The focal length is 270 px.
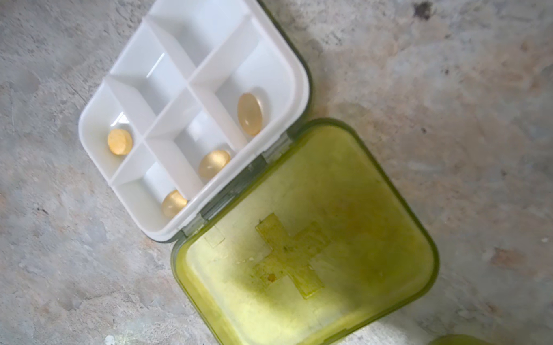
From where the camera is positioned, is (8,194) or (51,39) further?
(8,194)

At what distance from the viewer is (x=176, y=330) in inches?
5.56

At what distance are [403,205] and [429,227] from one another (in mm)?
12

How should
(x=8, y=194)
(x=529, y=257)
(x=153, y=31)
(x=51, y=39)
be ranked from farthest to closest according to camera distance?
(x=8, y=194) > (x=51, y=39) > (x=153, y=31) > (x=529, y=257)

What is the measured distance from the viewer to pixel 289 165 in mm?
117

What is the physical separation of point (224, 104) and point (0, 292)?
0.217 m

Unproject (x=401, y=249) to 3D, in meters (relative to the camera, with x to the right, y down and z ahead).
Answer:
(0.049, 0.029, 0.106)

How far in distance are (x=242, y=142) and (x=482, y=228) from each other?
0.317 feet

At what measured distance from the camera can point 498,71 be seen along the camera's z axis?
9.6 centimetres

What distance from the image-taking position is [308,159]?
0.115 meters

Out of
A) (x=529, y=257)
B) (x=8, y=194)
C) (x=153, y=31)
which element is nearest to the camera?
(x=529, y=257)

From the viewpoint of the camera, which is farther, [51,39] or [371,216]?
[51,39]

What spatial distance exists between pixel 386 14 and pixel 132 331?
0.630 feet

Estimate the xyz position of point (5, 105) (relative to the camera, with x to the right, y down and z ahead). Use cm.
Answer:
(-16.1, -3.7, 16.5)

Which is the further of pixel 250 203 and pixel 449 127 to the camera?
pixel 250 203

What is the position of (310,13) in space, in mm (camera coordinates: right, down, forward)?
(13, -55, 112)

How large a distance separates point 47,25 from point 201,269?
0.143 meters

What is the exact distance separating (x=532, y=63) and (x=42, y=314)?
0.282 m

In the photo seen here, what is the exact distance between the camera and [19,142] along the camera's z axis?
16.5 centimetres

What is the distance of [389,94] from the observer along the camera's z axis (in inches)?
4.14

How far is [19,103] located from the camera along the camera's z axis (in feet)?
0.531

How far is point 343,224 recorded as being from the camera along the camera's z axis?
11.2 centimetres

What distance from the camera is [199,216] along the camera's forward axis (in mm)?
131
